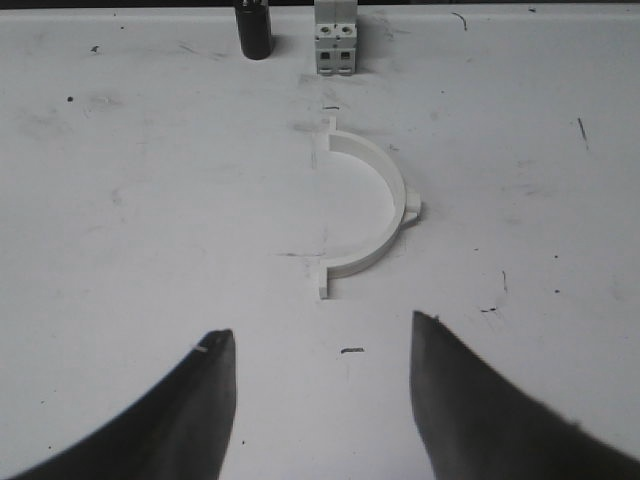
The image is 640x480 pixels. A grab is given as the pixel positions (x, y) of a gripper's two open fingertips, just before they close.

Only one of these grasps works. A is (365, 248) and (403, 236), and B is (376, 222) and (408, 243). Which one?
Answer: B

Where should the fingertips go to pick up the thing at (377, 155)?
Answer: [[379, 202], [432, 205]]

